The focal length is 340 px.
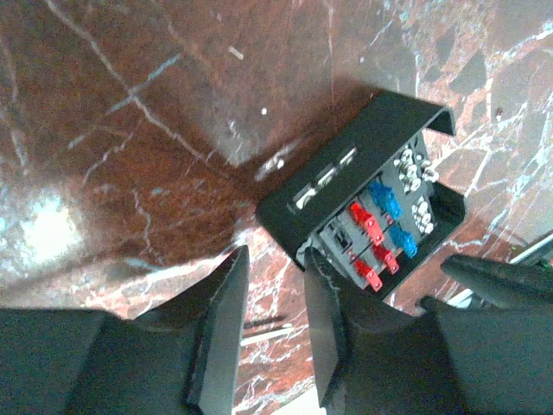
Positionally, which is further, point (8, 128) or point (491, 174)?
point (491, 174)

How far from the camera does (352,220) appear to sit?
148 mm

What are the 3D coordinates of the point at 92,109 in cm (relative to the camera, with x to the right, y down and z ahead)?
(-5.5, -2.9, 9.9)

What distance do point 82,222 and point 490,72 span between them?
21.6 centimetres

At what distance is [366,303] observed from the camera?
0.084 metres

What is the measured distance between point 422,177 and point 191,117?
0.356 feet

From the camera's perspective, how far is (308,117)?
0.459ft

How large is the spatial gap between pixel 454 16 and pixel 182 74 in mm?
130

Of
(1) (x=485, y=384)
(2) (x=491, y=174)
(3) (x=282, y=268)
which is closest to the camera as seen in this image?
(1) (x=485, y=384)

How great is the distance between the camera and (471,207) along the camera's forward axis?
258 millimetres

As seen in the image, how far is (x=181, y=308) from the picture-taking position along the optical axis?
0.255 feet

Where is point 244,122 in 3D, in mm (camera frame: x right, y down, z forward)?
(-12, -32, 127)

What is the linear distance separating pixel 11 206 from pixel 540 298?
0.528 ft

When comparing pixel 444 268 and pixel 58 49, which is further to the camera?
pixel 444 268

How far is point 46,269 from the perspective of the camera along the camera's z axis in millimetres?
115

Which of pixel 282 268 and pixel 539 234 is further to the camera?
pixel 539 234

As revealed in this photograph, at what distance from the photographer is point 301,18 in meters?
0.118

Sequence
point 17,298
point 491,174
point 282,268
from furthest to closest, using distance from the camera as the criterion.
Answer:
point 491,174
point 282,268
point 17,298

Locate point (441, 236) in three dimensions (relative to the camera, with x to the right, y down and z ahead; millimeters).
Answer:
(91, 15, 186)

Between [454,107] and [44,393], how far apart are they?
8.32 inches

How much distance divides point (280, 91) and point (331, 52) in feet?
0.085

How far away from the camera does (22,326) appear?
3.2 centimetres

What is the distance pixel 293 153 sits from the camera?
0.476 feet
